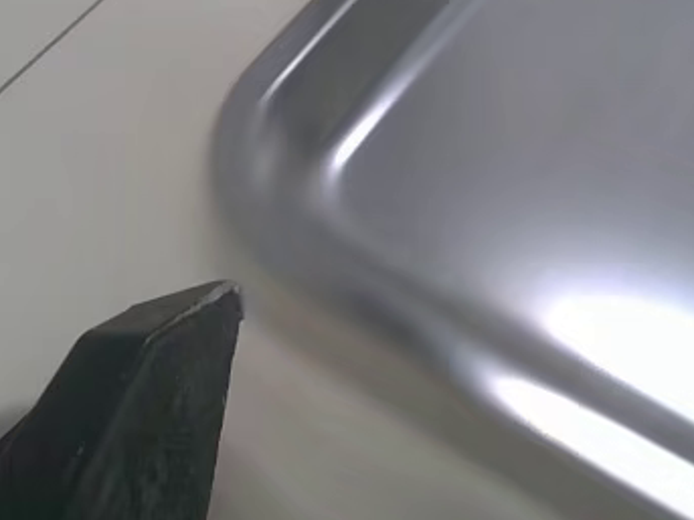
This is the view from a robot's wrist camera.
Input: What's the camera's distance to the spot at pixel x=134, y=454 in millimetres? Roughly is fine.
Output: 71
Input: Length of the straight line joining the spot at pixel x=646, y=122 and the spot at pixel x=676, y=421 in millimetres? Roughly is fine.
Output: 90
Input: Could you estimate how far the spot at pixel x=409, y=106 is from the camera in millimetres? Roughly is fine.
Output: 239
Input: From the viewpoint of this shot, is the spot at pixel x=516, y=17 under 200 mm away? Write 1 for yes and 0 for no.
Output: 0
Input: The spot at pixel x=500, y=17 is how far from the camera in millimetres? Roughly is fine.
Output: 250
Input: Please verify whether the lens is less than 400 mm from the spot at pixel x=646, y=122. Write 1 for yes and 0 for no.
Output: 1
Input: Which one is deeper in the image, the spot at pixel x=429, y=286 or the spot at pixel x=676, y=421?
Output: spot at pixel x=429, y=286
